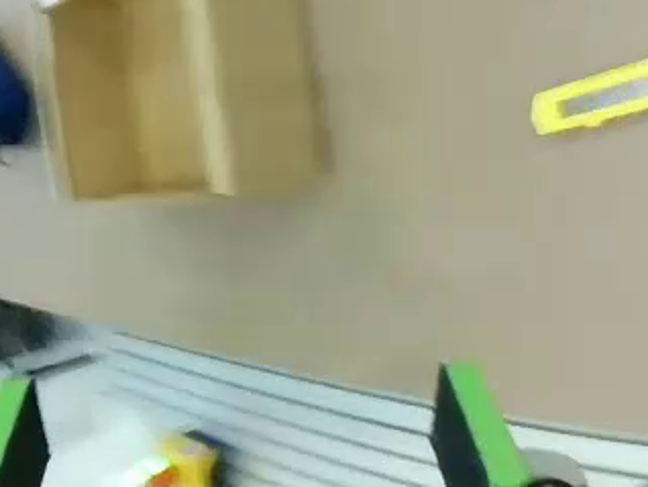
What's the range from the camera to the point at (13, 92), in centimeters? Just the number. 78.6
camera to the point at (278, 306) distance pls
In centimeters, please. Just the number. 58.1
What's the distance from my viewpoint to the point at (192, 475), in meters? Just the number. 0.882
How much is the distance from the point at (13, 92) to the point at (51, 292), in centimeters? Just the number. 24.8
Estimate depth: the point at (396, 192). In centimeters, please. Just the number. 47.9
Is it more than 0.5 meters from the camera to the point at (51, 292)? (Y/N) Y
